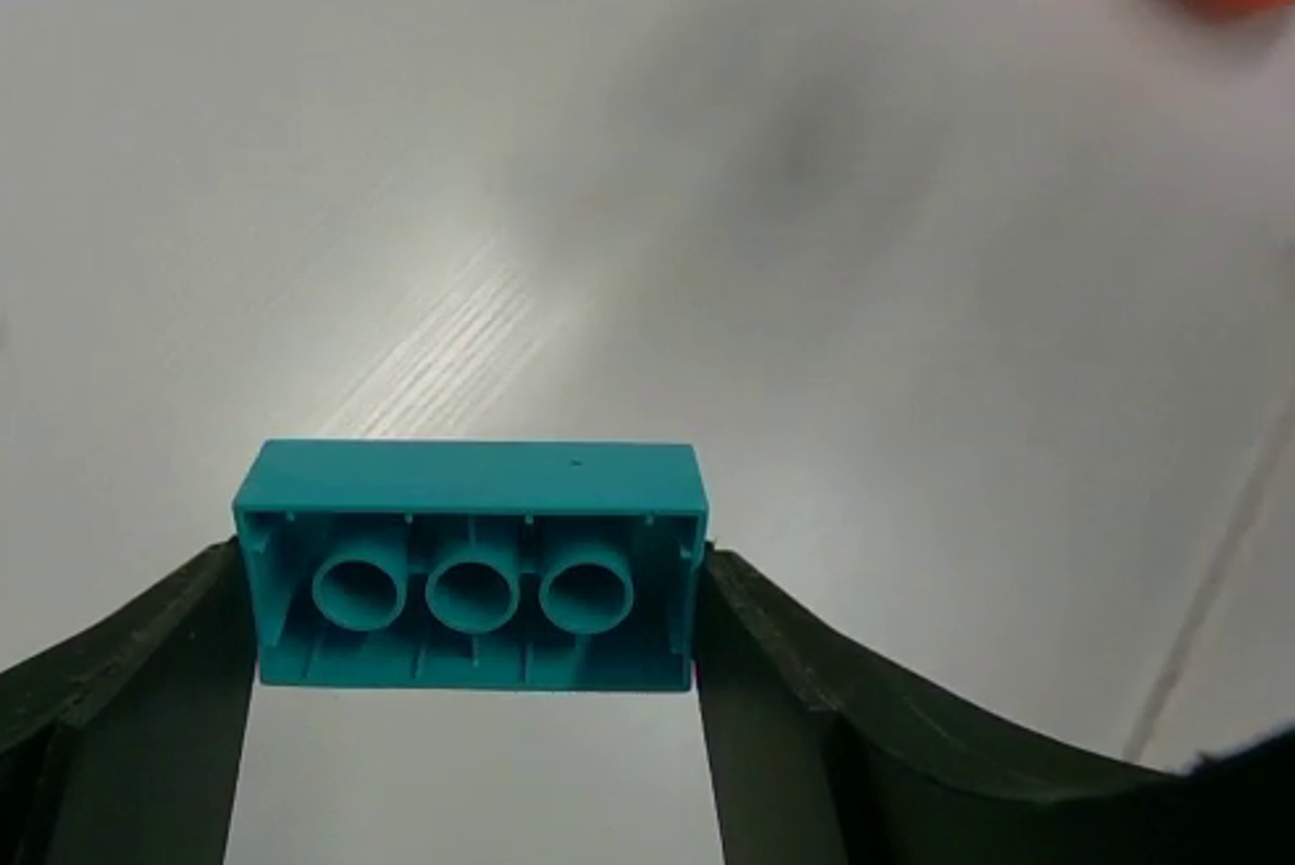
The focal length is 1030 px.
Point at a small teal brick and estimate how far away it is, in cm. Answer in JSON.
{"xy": [531, 566], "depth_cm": 14.4}
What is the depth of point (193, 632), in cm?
11.6
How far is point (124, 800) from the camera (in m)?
0.10
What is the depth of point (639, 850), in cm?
38.4
